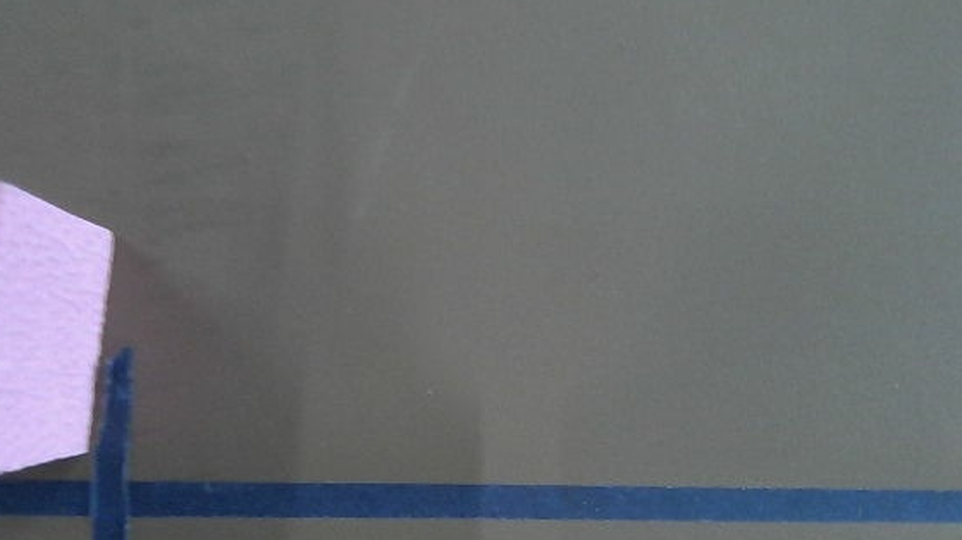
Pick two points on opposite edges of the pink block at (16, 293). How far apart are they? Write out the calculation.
Actual span ≈ 6.0 cm
Edges: (16, 188), (16, 468)
Span in pixels = 468 − 188 = 280 px
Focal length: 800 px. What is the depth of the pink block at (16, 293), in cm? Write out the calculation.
Depth = focal length × actual span / span in pixels = 800 × 6.0 / 280 = 17.1 cm
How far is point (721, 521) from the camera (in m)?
0.23
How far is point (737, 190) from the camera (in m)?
0.23
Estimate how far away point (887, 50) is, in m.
0.24
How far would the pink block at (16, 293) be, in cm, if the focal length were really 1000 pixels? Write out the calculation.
Depth = focal length × actual span / span in pixels = 1000 × 6.0 / 280 = 21.4 cm
